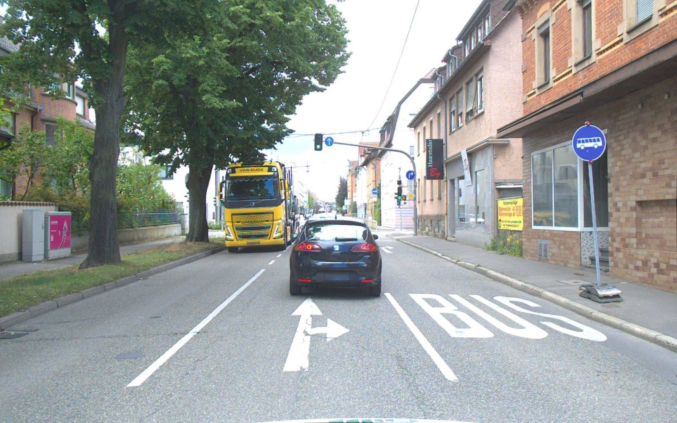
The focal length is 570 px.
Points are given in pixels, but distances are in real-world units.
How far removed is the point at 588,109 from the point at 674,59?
412 cm

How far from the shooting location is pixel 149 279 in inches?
576

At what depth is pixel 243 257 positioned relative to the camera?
21150mm

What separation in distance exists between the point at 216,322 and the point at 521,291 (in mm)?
6690

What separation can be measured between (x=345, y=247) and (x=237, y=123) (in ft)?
56.5

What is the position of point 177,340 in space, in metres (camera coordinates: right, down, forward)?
(-2.08, 1.58, 7.13)

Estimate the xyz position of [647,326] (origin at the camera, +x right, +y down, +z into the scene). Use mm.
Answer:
(4121, 1528, 7718)

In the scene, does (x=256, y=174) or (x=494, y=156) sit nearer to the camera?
(x=494, y=156)

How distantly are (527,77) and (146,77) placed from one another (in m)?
15.6

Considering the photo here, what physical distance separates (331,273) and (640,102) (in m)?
6.95

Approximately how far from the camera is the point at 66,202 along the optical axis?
2135 cm

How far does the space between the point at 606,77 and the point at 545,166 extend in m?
5.95

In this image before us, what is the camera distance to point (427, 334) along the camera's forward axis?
7334 millimetres

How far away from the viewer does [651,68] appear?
9.50m

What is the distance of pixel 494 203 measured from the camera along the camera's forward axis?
2134 centimetres

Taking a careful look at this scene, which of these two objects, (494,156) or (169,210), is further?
(169,210)

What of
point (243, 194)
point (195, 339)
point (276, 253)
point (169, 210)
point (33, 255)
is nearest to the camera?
point (195, 339)

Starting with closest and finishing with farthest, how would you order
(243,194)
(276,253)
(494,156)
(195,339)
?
(195,339)
(494,156)
(276,253)
(243,194)

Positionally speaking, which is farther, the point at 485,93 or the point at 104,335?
the point at 485,93

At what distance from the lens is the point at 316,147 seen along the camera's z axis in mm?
36599

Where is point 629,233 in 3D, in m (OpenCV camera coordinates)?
(5.87, 0.50, 11.72)

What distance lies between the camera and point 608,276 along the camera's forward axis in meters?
12.4

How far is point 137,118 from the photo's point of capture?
75.2ft
